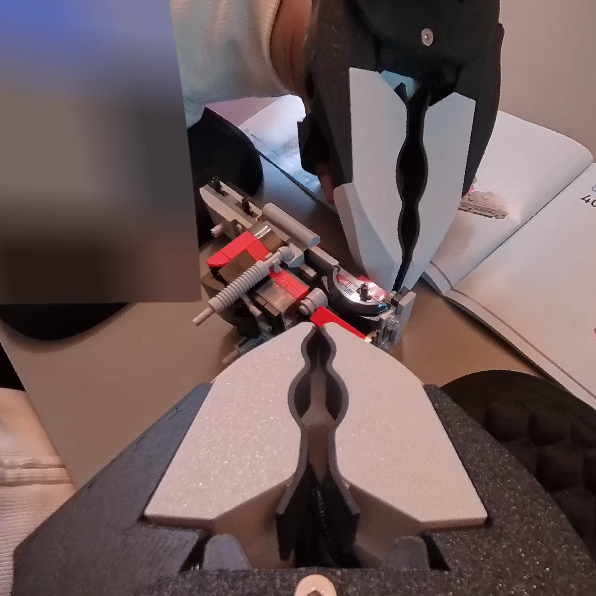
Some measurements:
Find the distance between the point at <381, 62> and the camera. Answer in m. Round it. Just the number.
0.16
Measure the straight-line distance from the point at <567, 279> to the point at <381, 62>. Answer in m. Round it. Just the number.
0.13
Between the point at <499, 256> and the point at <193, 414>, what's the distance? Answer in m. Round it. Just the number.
0.18
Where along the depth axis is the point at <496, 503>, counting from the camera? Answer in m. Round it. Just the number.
0.06
